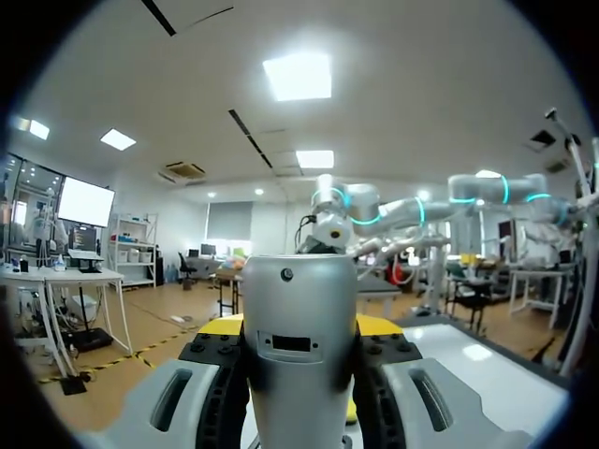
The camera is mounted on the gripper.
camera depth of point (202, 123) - 7 feet
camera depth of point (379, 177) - 13 feet
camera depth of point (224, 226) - 17 feet
